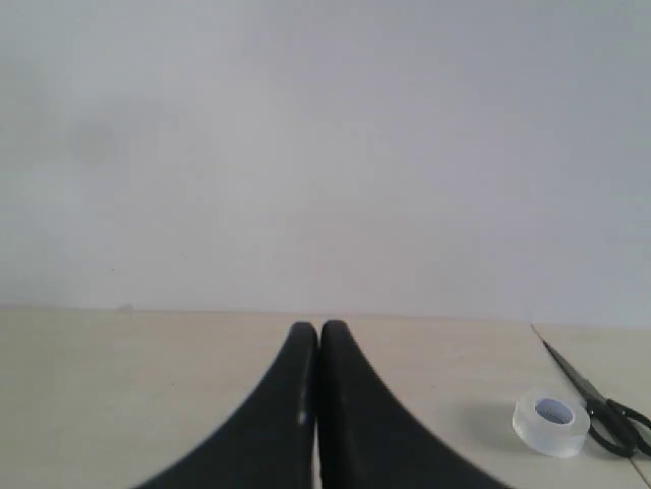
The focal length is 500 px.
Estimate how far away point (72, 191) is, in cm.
62.9
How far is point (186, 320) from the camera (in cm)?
69.5
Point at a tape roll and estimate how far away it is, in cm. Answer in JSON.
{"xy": [552, 423], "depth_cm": 51.1}
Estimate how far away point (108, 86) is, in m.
0.579
